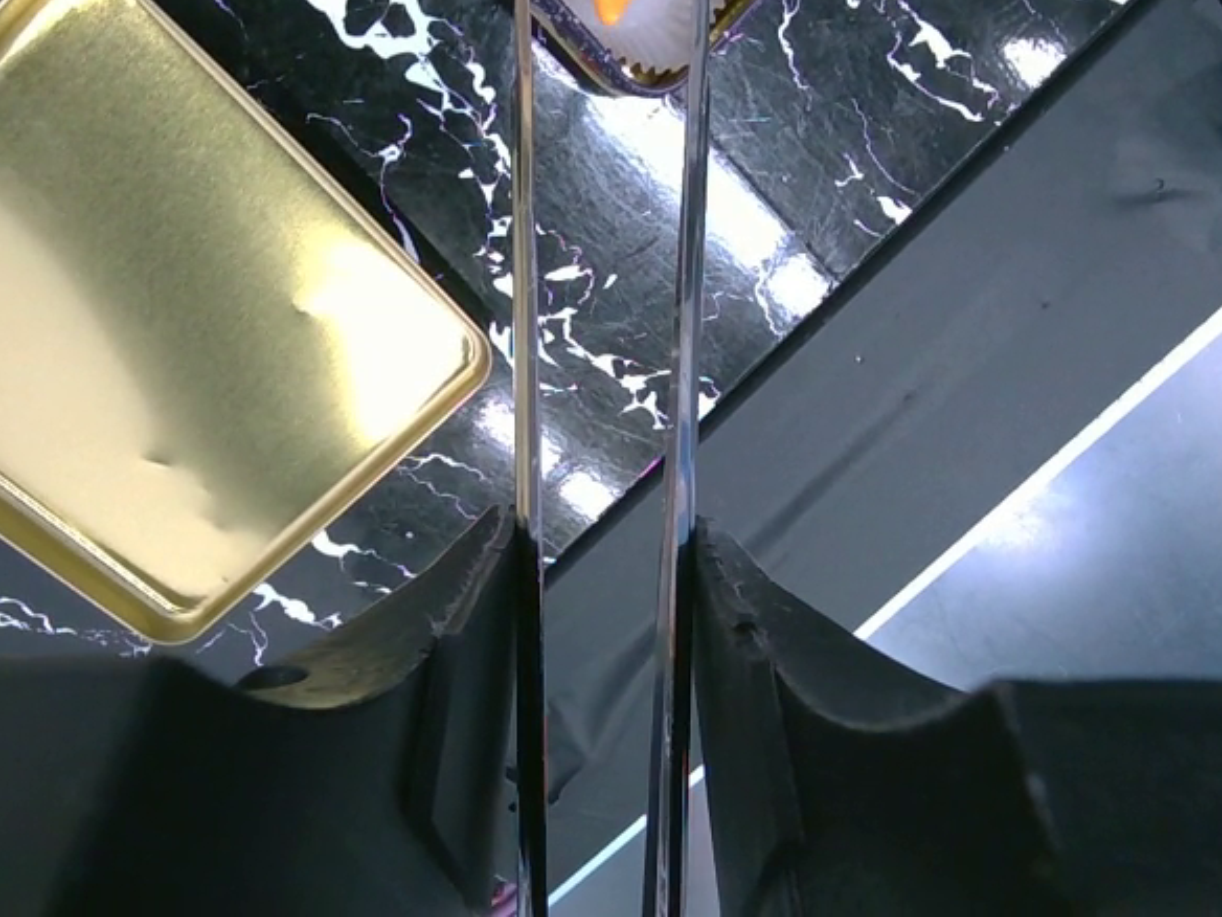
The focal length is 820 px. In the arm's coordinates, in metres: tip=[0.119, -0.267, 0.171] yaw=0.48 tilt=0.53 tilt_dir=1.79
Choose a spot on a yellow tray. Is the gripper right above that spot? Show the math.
Yellow tray: at (199, 350)
Spot straight below the gripper: (546, 323)
Offset right in the picture ≈ -0.122 m
Offset up in the picture ≈ -0.007 m
Picture right, in the arm's axes = (cos(yaw), sin(yaw)) = (cos(0.48), sin(0.48)) = (0.887, 0.462)
Picture up, in the arm's axes = (-sin(yaw), cos(yaw)) = (-0.462, 0.887)
Move = offset right · picture right + offset up · picture up = -0.122 · (0.887, 0.462) + (-0.007) · (-0.462, 0.887) = (-0.105, -0.063) m
Goal = tip + move = (0.119, -0.267) + (-0.105, -0.063) = (0.014, -0.330) m
Distance to move = √((-0.105)² + (-0.063)²) = 0.122 m
Lined up (within 0.02 m)? 0.122 ≥ 0.02, so no
